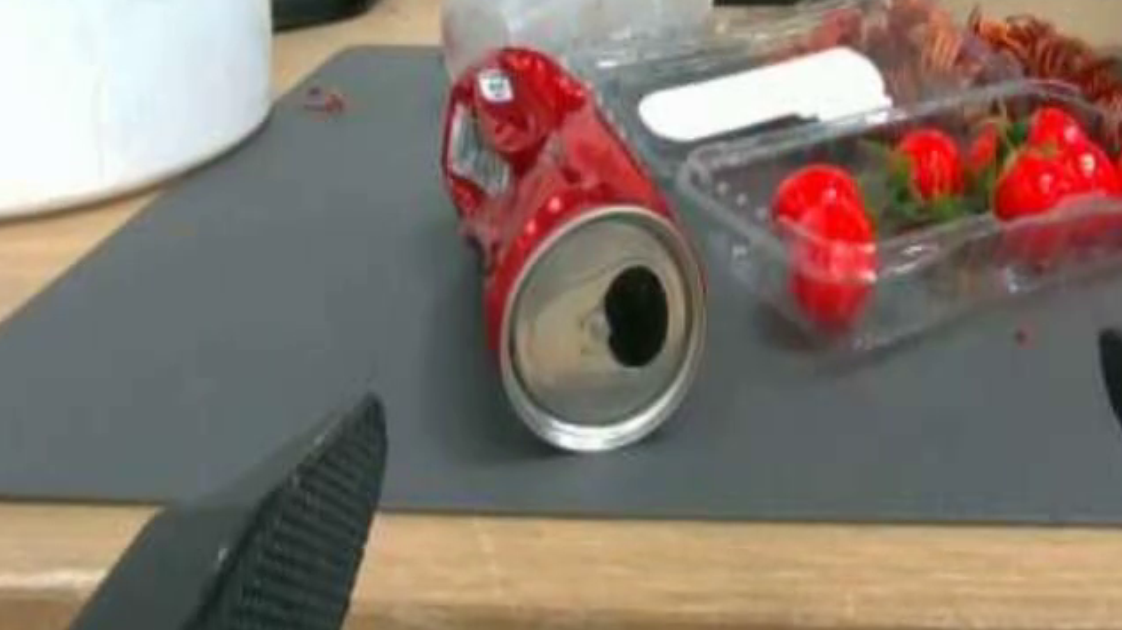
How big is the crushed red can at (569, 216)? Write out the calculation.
Actual size ≈ 13.3 cm
Endpoints: (525, 50), (631, 442)
Size in pixels = √((631 - 525)² + (442 - 50)²) = 406 px
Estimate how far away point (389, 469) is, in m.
0.223
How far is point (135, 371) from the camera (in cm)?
25.7
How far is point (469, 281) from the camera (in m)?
0.306
